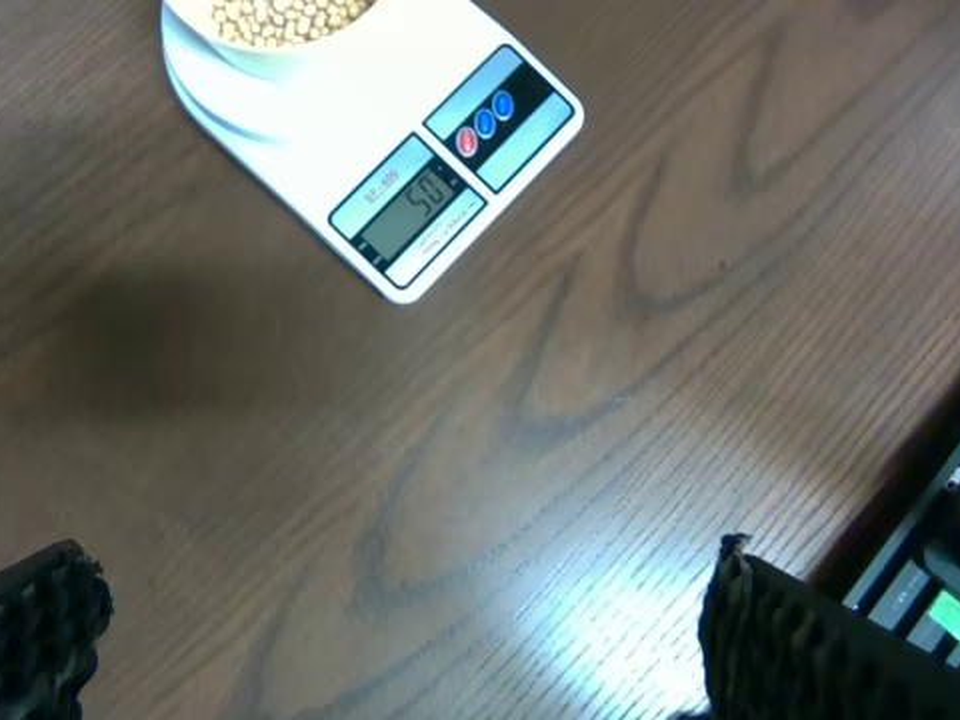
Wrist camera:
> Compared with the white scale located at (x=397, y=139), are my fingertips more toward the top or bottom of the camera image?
bottom
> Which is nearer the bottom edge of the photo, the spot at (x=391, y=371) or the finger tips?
the finger tips
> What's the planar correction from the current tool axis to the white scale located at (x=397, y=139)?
0.7 cm left, 2.6 cm up
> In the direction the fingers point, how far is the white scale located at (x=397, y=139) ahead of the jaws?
28.9 cm
